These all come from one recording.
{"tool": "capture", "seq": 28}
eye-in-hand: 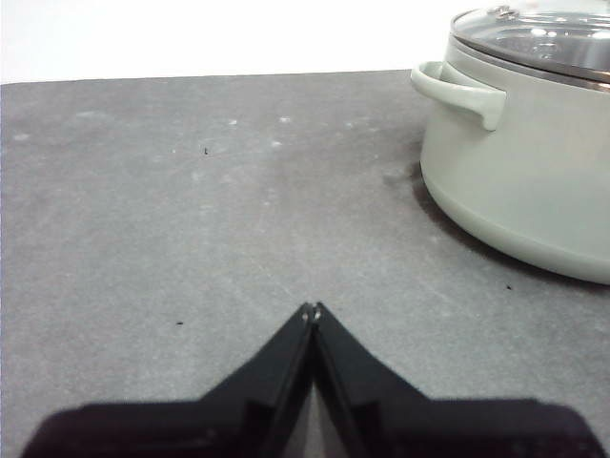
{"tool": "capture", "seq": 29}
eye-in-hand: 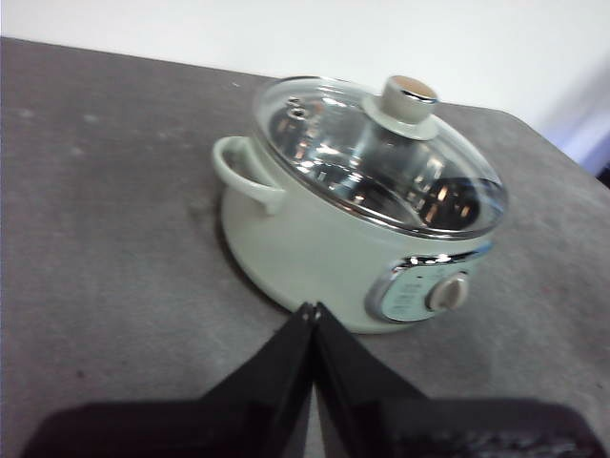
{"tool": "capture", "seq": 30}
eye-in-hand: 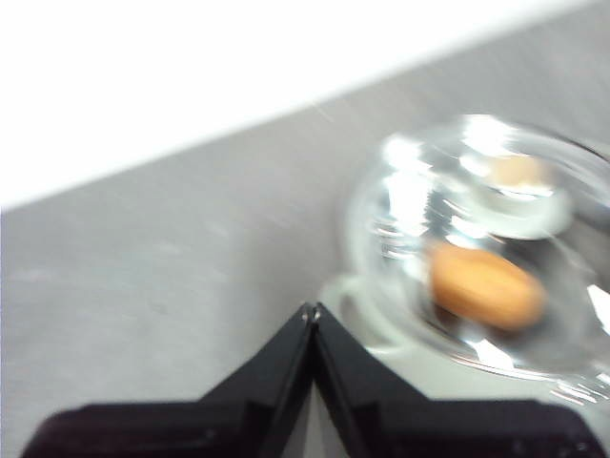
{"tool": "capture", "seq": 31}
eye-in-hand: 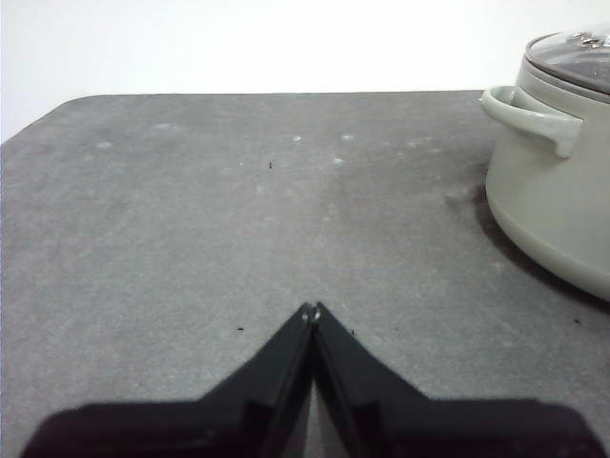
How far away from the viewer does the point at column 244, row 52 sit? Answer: 68.3cm
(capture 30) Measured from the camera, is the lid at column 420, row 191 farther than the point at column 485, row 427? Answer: Yes
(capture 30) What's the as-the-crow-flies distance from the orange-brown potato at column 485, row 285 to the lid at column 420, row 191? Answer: 10.3cm
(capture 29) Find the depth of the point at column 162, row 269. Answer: 37.7cm
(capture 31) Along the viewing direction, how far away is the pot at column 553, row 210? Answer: 28.1cm
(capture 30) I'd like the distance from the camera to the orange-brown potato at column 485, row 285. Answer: 35.3cm
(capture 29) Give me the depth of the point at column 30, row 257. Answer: 34.3cm
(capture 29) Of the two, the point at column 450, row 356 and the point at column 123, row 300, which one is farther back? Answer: The point at column 450, row 356
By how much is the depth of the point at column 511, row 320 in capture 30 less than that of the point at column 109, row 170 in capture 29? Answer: 9.5cm
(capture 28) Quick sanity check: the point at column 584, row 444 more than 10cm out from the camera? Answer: No
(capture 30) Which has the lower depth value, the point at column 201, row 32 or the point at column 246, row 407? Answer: The point at column 246, row 407
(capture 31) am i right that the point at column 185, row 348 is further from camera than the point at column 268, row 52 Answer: No
